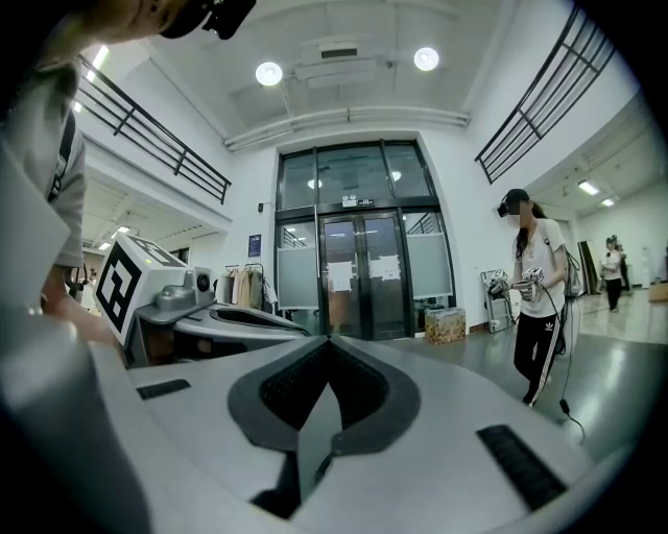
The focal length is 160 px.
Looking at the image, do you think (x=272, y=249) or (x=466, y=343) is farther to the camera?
(x=272, y=249)

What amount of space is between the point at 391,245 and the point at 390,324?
1532mm

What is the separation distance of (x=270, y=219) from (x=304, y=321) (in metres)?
2.228

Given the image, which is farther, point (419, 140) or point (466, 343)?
point (419, 140)

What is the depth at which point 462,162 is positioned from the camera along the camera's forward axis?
8.729 feet

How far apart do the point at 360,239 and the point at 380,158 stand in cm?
224.0

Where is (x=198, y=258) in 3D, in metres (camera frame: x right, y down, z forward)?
(-3.160, -0.043, 3.203)

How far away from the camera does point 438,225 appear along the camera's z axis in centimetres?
299.1

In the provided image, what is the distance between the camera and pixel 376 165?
341.2 centimetres

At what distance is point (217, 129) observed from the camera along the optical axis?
264.7 cm

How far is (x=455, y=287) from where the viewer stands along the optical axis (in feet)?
8.445

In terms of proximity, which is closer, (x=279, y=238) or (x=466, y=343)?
(x=466, y=343)

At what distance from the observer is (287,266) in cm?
325.7

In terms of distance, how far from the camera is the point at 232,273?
270.7 cm

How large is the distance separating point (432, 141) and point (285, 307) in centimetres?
509.7

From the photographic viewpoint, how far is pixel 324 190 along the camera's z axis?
3462mm

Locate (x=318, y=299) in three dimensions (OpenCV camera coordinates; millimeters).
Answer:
(-204, 773, 3006)

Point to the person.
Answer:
[535,302]
